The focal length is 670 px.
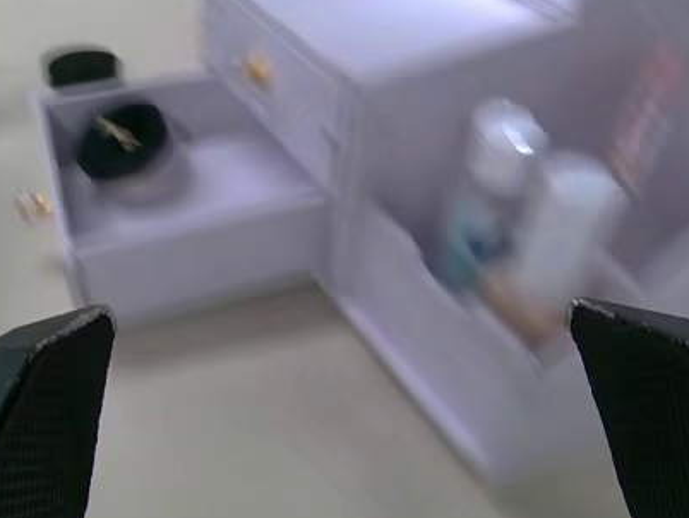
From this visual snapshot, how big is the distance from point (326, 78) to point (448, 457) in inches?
6.33

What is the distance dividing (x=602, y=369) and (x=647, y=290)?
0.162 metres

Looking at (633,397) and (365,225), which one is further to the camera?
(365,225)

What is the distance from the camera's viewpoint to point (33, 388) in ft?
0.223

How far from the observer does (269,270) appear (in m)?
0.328

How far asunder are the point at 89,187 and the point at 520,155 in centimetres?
24.8

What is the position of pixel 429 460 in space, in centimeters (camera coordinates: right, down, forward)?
(3.4, 8.1, 27.4)

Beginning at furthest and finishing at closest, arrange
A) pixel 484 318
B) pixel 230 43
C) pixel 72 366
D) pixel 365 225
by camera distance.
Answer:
pixel 230 43
pixel 365 225
pixel 484 318
pixel 72 366

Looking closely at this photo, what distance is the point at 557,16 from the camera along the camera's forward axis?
30.1 centimetres

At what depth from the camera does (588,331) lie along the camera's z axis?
3.85 inches

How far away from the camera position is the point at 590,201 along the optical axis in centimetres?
21.7

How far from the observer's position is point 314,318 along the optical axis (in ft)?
1.076

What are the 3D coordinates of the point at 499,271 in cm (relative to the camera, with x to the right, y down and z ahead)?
(5.9, 0.5, 26.2)

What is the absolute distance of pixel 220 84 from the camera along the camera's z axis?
393 millimetres

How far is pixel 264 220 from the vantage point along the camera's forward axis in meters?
0.304

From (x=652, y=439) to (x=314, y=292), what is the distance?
263mm

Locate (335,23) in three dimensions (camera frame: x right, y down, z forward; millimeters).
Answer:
(-4, -104, 299)

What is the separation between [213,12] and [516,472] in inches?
10.53

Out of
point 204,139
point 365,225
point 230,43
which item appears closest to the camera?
point 365,225

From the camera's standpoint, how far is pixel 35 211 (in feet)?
1.147

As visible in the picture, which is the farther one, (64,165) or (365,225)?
(64,165)

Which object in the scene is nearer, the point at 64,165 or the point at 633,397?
the point at 633,397

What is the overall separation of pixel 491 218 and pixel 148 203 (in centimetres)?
20.0
